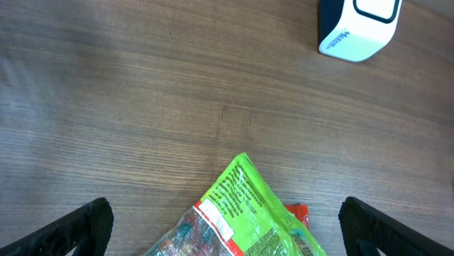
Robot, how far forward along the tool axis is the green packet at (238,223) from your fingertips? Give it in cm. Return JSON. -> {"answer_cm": 9.1}
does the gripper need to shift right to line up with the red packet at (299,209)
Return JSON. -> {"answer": true}
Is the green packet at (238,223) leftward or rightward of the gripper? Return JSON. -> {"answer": "right"}
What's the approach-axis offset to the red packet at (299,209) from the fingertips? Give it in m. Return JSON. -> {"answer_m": 0.131}
